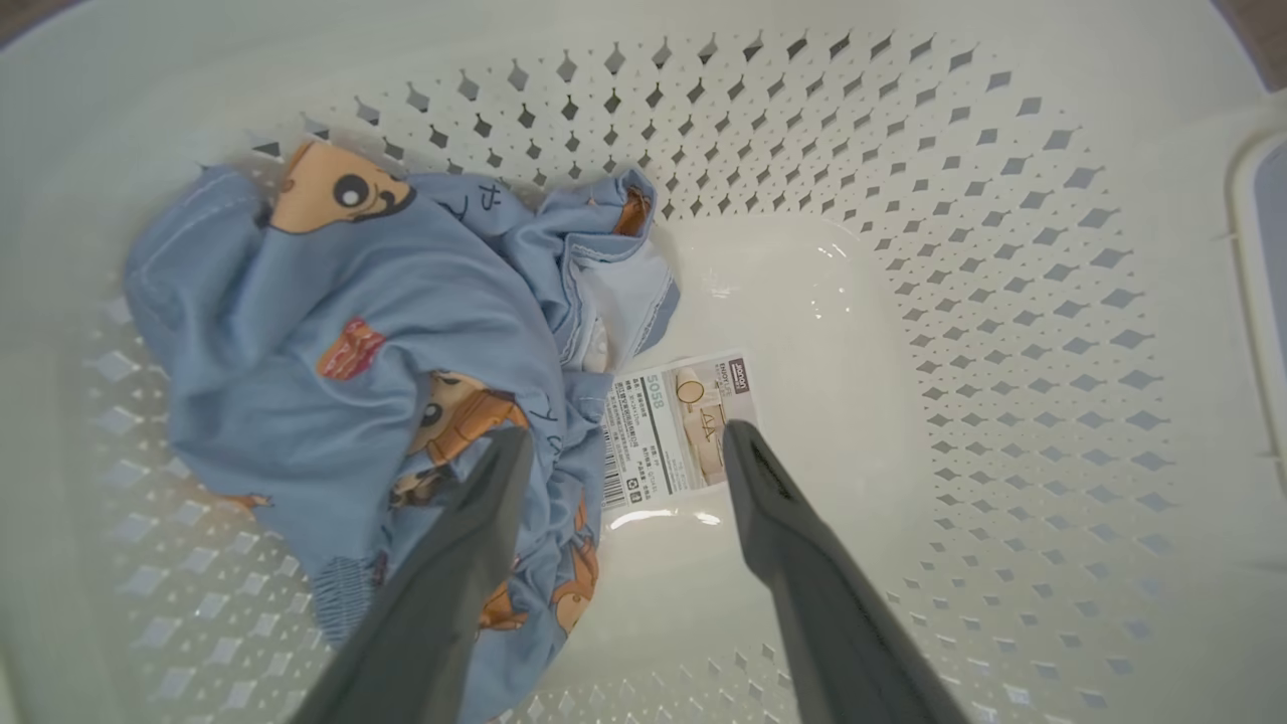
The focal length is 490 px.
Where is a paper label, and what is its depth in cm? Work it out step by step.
Position in the image: (678, 421)
Opposite edges: (660, 366), (687, 491)
Size in the image = sqrt((687 - 660)**2 + (491 - 366)**2) = 128 px
Real size ~ 5.4 cm
Distance from the camera = focal length * real size / size in the image = 490 * 5.4 / 128 = 20.7 cm
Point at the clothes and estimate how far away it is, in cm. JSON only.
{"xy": [333, 332], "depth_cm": 12.7}
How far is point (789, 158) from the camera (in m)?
0.177
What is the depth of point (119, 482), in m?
0.105
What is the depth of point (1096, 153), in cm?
12.5
